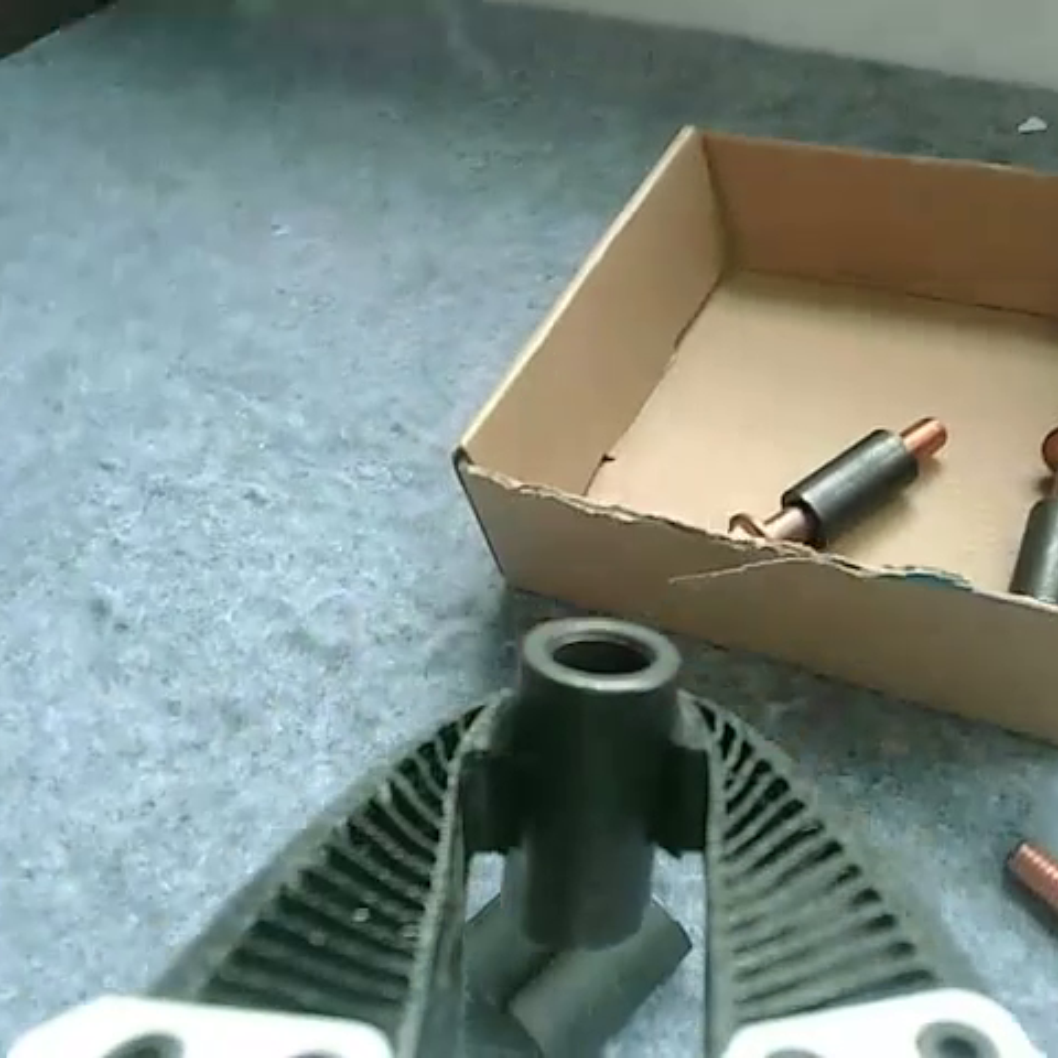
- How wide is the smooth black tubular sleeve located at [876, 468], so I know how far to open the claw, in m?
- That'd be about 0.017 meters.
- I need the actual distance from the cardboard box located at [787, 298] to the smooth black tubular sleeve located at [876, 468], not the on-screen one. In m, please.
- My estimate is 0.098 meters.
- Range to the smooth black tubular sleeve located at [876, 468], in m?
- Around 0.260 meters.
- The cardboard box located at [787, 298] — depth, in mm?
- I'd estimate 335 millimeters.
